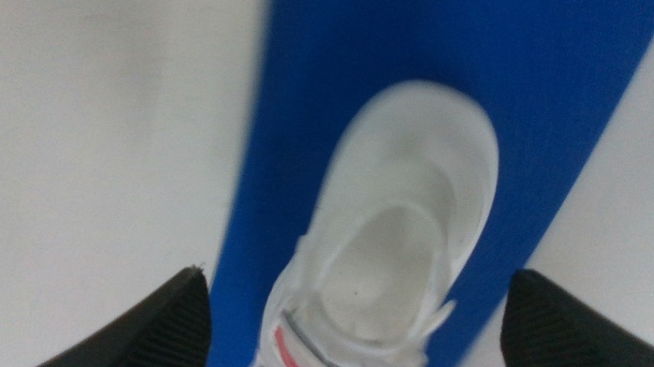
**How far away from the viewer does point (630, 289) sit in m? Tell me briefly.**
About 0.154 m from the camera.

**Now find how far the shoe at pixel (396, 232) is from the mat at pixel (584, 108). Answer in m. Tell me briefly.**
Just about 0.067 m.

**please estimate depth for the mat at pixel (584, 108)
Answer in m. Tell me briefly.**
That's 0.142 m.

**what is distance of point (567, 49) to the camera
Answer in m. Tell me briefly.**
I'd estimate 0.138 m.

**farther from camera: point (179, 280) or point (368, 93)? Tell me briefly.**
Point (368, 93).

